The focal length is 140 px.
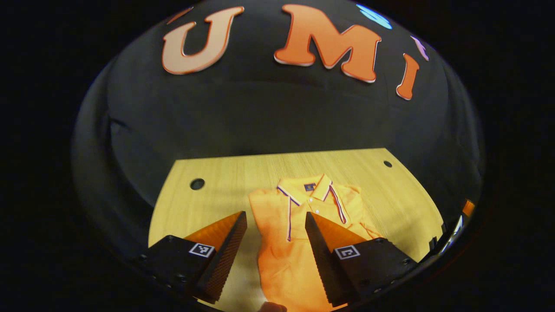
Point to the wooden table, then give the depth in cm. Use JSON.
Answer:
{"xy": [208, 199], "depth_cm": 36.3}

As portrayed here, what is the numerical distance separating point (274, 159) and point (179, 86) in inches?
18.66

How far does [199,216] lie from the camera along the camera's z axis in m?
0.310

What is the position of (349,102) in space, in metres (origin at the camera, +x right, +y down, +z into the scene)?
(0.268, -0.235, 0.425)

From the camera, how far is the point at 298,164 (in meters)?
0.531

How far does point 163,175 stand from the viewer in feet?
1.695

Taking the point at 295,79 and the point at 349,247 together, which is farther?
the point at 295,79

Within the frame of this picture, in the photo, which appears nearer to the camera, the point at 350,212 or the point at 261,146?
the point at 350,212

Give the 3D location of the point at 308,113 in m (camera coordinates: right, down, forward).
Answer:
(0.111, -0.179, 0.451)

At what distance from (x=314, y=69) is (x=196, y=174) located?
1.868 ft

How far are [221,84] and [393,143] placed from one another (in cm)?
95.7

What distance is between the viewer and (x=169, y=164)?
499 millimetres

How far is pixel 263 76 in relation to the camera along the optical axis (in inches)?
13.42

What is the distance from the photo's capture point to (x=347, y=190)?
1.335 ft

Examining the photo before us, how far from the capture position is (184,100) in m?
0.344

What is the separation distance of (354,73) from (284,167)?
0.473 metres

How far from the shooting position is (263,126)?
1.534 ft

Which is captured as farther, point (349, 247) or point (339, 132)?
point (339, 132)

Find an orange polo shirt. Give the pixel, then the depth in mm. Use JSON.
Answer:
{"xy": [299, 242], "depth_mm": 268}
